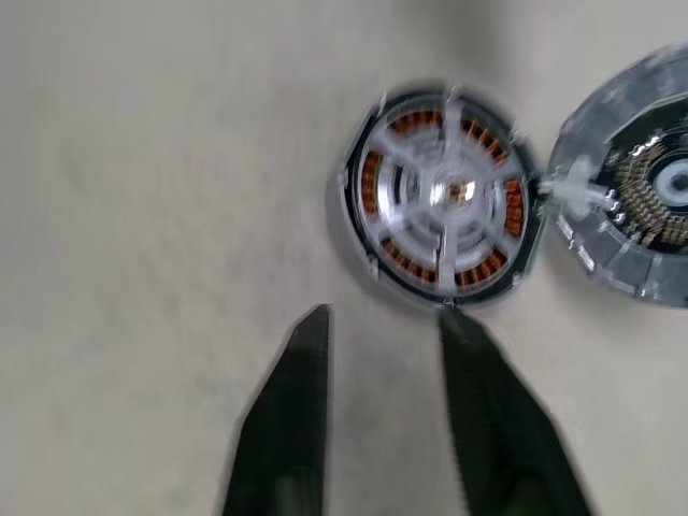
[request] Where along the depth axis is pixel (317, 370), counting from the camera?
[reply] About 7.7 cm from the camera.
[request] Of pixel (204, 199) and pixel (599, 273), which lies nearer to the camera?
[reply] It looks like pixel (204, 199) is nearer.
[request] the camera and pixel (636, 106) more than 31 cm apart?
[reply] no
